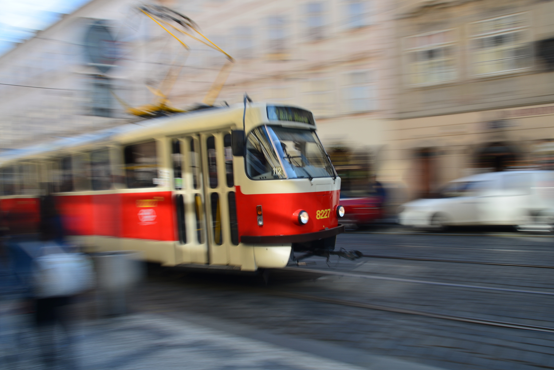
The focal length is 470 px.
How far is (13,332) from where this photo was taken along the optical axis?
5.52 meters

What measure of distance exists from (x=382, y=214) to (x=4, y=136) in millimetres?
10588

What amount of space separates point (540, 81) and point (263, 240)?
46.9 ft

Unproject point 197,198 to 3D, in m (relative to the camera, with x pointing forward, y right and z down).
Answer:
(7.38, -1.23, 0.20)

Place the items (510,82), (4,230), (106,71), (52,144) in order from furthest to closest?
(510,82)
(52,144)
(106,71)
(4,230)

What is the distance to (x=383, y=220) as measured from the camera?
14916mm

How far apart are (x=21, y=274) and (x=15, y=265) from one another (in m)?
0.11

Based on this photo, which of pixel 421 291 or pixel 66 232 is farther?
pixel 421 291

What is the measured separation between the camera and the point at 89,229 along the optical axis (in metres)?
9.76

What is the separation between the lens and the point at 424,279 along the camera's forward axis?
6.99 meters

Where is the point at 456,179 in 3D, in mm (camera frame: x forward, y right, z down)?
(18328, 7008, -235)

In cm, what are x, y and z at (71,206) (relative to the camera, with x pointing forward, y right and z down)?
(988, -422, 44)

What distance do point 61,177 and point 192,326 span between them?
20.5 feet

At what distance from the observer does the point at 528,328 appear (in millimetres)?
4657

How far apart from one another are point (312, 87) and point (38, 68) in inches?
533

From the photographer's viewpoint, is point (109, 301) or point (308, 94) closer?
point (109, 301)

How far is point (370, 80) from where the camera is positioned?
20685 mm

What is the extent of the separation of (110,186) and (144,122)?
138 centimetres

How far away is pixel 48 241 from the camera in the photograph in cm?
393

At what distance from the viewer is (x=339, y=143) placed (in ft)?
70.5

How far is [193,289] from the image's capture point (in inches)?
290

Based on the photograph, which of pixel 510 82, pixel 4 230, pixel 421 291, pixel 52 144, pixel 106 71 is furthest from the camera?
pixel 510 82
